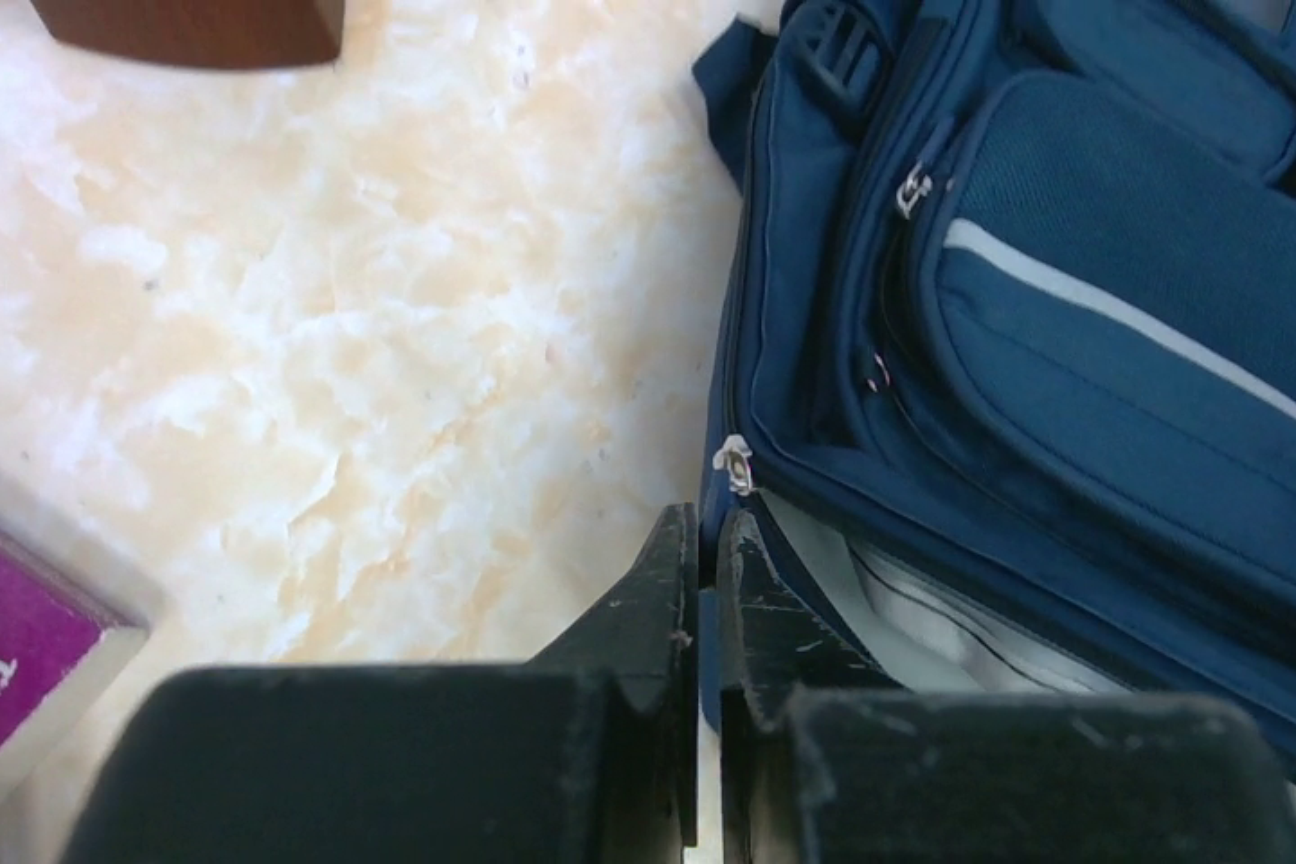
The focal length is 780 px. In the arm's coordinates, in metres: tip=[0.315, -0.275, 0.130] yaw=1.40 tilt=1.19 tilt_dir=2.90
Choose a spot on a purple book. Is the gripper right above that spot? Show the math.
Purple book: at (51, 643)
Spot straight below the gripper: (651, 594)
Gap right in the picture ~ -0.159 m
Gap up in the picture ~ -0.018 m
Picture right, in the arm's axes = (cos(yaw), sin(yaw)) = (cos(1.40), sin(1.40)) = (0.170, 0.985)
Picture up, in the arm's axes = (-sin(yaw), cos(yaw)) = (-0.985, 0.170)
Move = gap right * picture right + gap up * picture up = -0.159 * (0.170, 0.985) + (-0.018) * (-0.985, 0.170) = (-0.009, -0.160) m
New position = tip + move = (0.315, -0.275) + (-0.009, -0.160) = (0.306, -0.435) m
Distance to move = sqrt((-0.009)**2 + (-0.160)**2) = 0.160 m
Lined up (within 0.02 m)? 0.160 >= 0.02, so no
